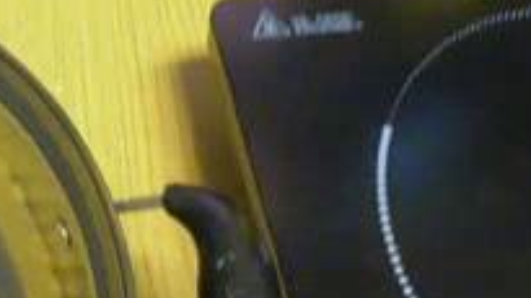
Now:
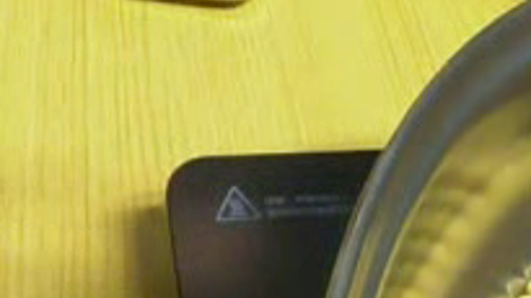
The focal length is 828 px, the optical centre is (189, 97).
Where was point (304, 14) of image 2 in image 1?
out of view
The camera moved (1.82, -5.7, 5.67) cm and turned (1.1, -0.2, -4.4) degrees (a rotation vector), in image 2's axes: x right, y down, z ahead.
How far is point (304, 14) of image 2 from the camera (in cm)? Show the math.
In image 1: out of view, so can't triangulate
Depth ≈ 37.7 cm
